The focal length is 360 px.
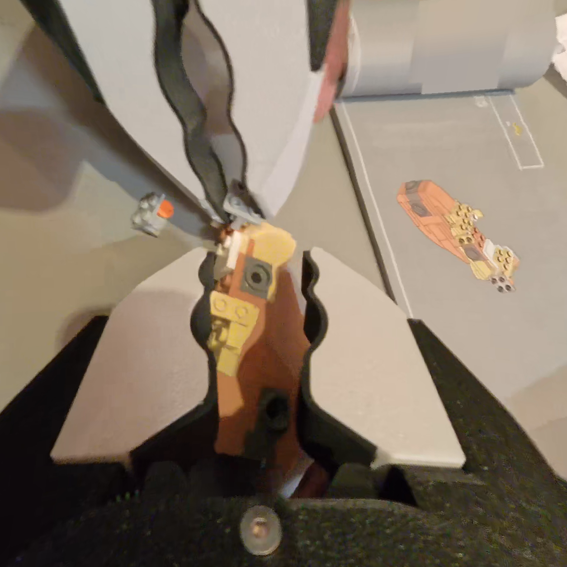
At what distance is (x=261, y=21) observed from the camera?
0.287 ft

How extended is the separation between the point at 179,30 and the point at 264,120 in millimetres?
37

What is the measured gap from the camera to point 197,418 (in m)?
0.069

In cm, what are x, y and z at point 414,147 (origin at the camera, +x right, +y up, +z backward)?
(7.3, 7.7, -20.9)

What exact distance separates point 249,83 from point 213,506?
9.7 centimetres

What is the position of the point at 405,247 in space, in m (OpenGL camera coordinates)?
(0.061, 0.019, -0.187)

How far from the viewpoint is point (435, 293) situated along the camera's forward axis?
18.3 centimetres

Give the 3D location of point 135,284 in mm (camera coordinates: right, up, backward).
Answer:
(-64, 0, -154)

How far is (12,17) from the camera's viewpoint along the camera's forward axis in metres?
0.180

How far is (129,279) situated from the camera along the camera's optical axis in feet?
0.505

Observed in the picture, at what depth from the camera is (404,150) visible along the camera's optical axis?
206mm

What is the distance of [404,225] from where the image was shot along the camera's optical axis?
191 millimetres

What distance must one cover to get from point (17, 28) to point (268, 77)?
0.177 m

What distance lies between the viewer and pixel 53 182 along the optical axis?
0.159 metres

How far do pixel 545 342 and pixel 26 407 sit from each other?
8.45 inches

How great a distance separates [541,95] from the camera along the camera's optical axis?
0.249m
